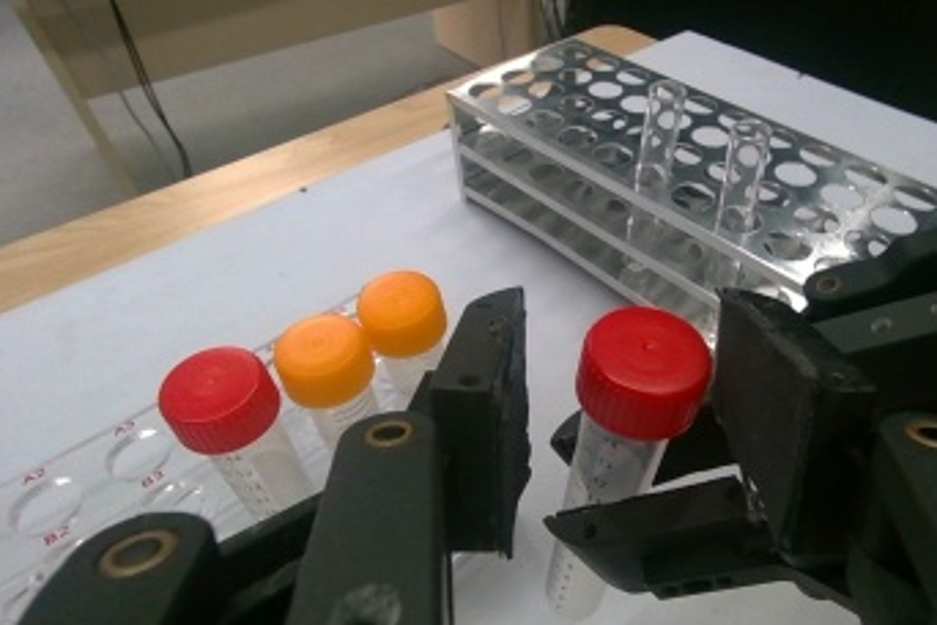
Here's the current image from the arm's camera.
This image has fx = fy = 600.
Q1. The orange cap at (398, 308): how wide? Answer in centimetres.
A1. 1.9

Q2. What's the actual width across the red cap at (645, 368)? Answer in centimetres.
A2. 2.0

